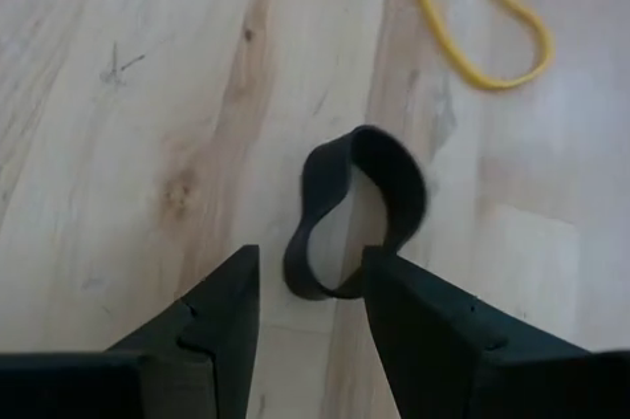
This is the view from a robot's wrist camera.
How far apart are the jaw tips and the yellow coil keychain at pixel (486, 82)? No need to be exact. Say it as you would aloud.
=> one hundred six millimetres
